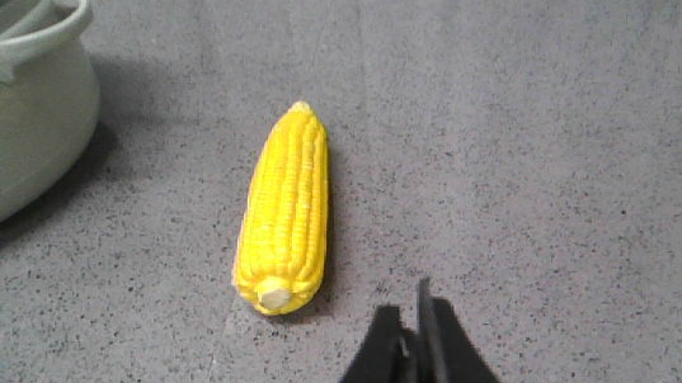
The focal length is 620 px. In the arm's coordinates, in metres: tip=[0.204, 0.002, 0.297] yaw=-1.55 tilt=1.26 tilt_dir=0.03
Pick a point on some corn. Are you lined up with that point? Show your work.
Corn: at (283, 233)
Spot straight below the gripper: below the image
Gap right in the image ≈ -0.071 m
Gap up in the image ≈ 0.171 m
Image right, in the arm's axes = (cos(yaw), sin(yaw)) = (cos(-1.55), sin(-1.55)) = (0.021, -1.000)
Image up, in the arm's axes = (-sin(yaw), cos(yaw)) = (1.000, 0.021)
Move = gap right · image right + gap up · image up = -0.071 · (0.021, -1.000) + 0.171 · (1.000, 0.021) = (0.170, 0.075) m
Goal = tip + move = (0.204, 0.002) + (0.170, 0.075) = (0.374, 0.077) m
Length of the move = √(0.170² + 0.075²) = 0.186 m
Lined up (within 0.02 m)? 0.186 ≥ 0.02, so no
